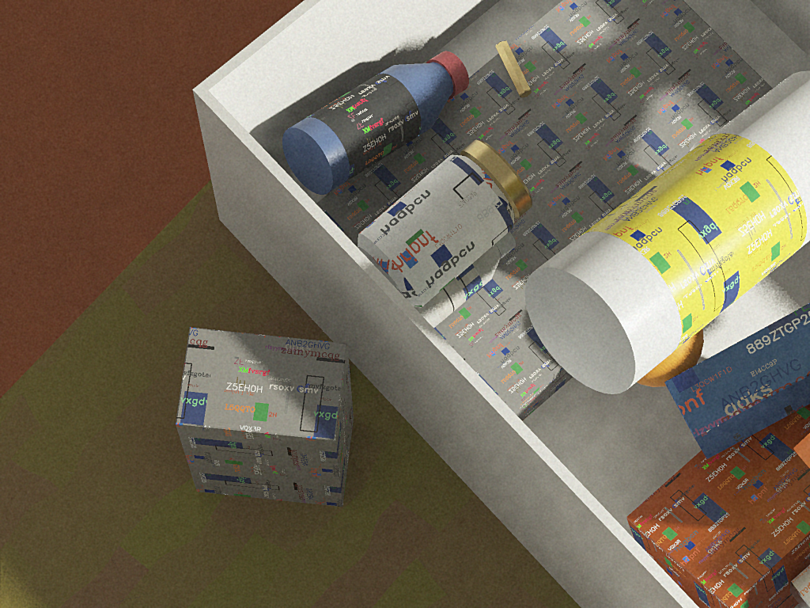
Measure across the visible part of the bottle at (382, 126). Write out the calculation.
Physical size ~ 4.9 cm
Opposite edges: (358, 86), (397, 149)
Apparent size = sqrt((397 - 358)**2 + (149 - 86)**2) = 74 px
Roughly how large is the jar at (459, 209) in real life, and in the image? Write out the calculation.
Physical size ~ 10.6 cm
Opposite edges: (384, 275), (510, 166)
Apparent size = sqrt((510 - 384)**2 + (275 - 166)**2) = 167 px
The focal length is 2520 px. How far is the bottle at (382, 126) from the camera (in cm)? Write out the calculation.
Depth = focal length * physical size / apparent size = 2520 * 4.9 / 74 = 166.9 cm
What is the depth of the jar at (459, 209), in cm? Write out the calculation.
Depth = focal length * physical size / apparent size = 2520 * 10.6 / 167 = 160.0 cm
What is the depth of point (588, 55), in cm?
173.7
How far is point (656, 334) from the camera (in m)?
1.46
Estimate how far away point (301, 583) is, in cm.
167.7
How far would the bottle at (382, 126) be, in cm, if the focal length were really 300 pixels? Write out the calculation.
Depth = focal length * physical size / apparent size = 300 * 4.9 / 74 = 19.9 cm
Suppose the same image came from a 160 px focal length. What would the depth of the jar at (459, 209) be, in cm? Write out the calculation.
Depth = focal length * physical size / apparent size = 160 * 10.6 / 167 = 10.2 cm
